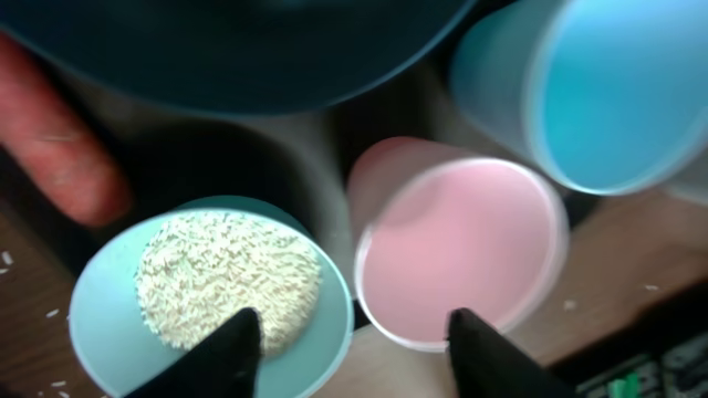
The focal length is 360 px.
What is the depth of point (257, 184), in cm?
18.6
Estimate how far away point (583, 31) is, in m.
0.148
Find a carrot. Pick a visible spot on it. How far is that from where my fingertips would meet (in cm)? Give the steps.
Where the fingertips would meet: at (353, 326), depth ≈ 9.5 cm
Carrot: at (48, 139), depth ≈ 14.0 cm
Forward = object depth - fingertip depth = 14.0 - 9.5 = 4.5 cm
Right of the fingertips ≈ -12.1 cm
Down from the fingertips ≈ -5.7 cm
Straight-line distance = √(forward² + right² + down²) = √(4.5² + (-12.1)² + (-5.7)²) = 14.1 cm
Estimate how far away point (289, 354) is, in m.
0.204
